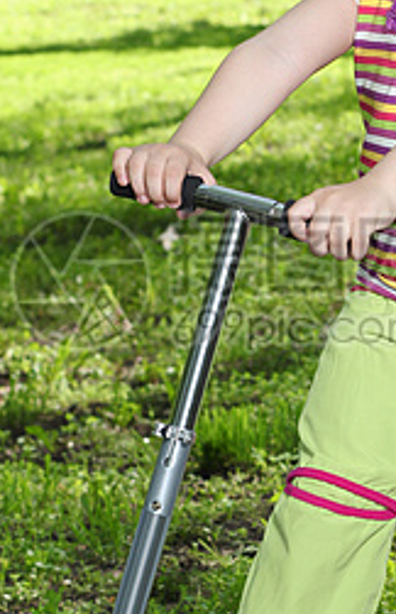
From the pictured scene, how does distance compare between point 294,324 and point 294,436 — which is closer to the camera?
point 294,436

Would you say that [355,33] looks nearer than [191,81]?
Yes

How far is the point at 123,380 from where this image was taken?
195 inches

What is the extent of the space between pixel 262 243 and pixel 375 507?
3676 mm

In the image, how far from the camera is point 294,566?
8.48 ft

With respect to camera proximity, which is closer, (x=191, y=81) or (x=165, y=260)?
(x=165, y=260)

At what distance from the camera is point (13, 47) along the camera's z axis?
1189 cm

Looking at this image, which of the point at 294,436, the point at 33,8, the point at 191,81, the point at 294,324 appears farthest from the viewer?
the point at 33,8

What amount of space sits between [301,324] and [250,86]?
2.75 metres

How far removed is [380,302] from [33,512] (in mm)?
1512

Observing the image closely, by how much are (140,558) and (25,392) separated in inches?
92.9

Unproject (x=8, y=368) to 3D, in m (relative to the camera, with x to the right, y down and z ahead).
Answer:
(-0.56, 0.18, 5.02)

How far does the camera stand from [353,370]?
8.47 feet

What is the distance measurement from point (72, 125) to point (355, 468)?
20.2 ft

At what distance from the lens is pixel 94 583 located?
11.9 feet

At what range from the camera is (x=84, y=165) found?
7.54 meters

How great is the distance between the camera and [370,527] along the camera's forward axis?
8.49 ft

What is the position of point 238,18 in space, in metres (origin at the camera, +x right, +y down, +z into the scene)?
(0.31, -2.24, 13.01)

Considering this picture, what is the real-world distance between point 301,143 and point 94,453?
3640 millimetres

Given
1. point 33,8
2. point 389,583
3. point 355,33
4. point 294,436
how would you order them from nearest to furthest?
point 355,33 → point 389,583 → point 294,436 → point 33,8

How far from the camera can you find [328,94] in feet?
30.6

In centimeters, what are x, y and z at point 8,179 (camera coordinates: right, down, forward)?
(-82, -55, 730)

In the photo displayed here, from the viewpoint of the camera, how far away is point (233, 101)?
2.61 metres
